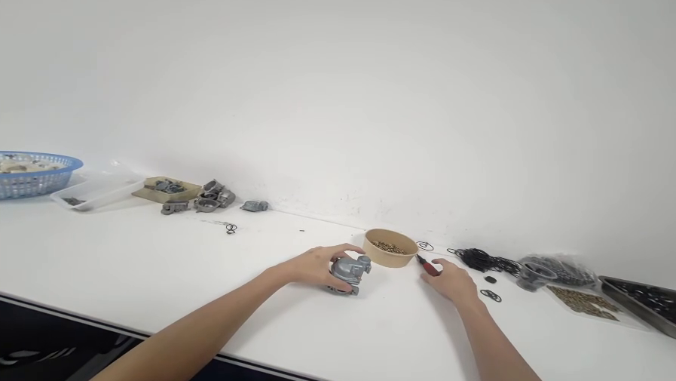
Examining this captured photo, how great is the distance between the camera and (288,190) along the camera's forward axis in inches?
31.42

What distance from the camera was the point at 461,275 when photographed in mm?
502

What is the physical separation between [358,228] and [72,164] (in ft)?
2.894

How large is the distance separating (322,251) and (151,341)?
263 millimetres

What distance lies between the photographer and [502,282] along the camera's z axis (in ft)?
2.095

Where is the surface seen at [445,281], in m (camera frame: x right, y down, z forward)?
(0.220, 0.243, 0.496)

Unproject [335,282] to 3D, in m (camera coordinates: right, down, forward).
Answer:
(-0.006, 0.210, 0.420)

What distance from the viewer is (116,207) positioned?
0.627 meters

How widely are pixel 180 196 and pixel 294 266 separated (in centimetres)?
53.5

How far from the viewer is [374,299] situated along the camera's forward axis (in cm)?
47.2

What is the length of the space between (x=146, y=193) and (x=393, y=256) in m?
0.746

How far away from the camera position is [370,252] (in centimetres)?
59.8

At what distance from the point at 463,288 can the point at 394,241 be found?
251 millimetres

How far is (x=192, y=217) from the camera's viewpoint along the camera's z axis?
0.648 meters

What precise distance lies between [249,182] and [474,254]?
769 millimetres

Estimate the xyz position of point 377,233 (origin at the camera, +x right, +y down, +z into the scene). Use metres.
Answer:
(0.116, 0.163, 0.702)

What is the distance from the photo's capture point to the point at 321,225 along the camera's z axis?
0.751 meters

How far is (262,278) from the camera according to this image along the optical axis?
0.381m
